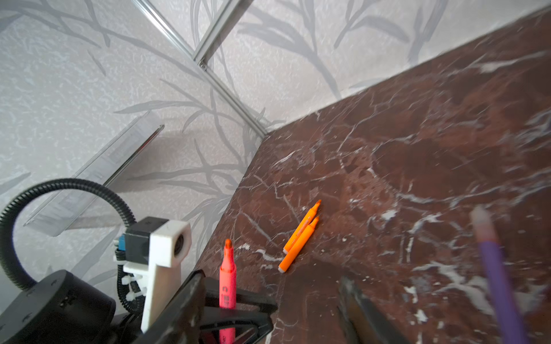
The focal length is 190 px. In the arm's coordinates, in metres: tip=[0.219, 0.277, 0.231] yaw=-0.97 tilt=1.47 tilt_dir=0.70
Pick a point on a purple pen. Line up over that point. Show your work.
Purple pen: at (496, 268)
Where the gripper would land: below the image
Offset right in the image ≈ 0.109 m
Offset up in the image ≈ 0.054 m
Image right, in the arm's axes = (cos(yaw), sin(yaw)) = (cos(-0.97), sin(-0.97)) = (0.565, -0.825)
Image up, in the arm's axes = (-sin(yaw), cos(yaw)) = (0.825, 0.565)
Move = offset right × image right + offset up × image up = 0.109 × (0.565, -0.825) + 0.054 × (0.825, 0.565) = (0.106, -0.059) m
Goal = tip + move = (0.219, 0.277) + (0.106, -0.059) = (0.325, 0.218) m
Length of the move = √(0.106² + (-0.059)²) = 0.121 m
Already lined up (within 0.02 m)? 0.121 ≥ 0.02, so no
